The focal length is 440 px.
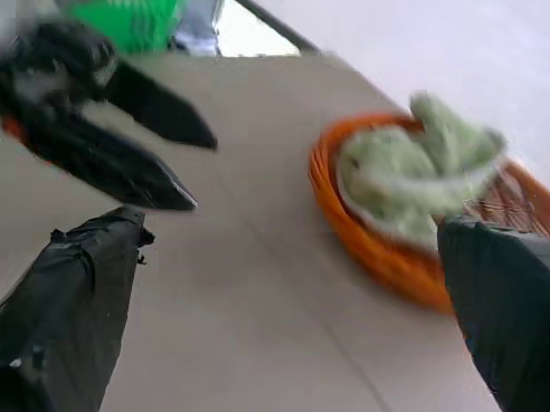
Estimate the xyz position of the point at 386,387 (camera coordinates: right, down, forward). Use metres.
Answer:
(0.088, 0.145, 0.361)

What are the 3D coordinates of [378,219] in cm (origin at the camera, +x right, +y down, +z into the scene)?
(9.4, 1.2, 41.3)

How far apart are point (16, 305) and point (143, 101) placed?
20.9 centimetres

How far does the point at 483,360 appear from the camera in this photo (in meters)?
0.085

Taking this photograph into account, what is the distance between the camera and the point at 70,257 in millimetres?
70

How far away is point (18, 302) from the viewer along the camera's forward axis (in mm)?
61

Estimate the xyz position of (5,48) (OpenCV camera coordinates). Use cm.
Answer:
(-12.4, -7.3, 19.1)

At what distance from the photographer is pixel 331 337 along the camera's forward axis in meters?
0.379

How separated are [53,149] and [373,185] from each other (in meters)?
0.288

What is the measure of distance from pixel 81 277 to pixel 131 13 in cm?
58.0

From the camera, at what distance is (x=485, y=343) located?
8.4 centimetres

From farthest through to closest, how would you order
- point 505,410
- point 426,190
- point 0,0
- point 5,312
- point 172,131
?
point 426,190 → point 172,131 → point 0,0 → point 505,410 → point 5,312

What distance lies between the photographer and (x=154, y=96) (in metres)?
0.252

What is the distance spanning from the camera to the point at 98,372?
0.075 meters

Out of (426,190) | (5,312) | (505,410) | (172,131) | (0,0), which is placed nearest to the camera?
(5,312)

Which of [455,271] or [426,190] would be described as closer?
[455,271]

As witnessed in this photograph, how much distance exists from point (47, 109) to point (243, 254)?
0.815ft

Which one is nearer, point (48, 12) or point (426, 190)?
point (48, 12)

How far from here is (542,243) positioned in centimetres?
8.0

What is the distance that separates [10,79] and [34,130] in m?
0.026

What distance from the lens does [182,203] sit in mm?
196

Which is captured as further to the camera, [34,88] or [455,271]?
[34,88]

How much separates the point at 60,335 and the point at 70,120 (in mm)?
162
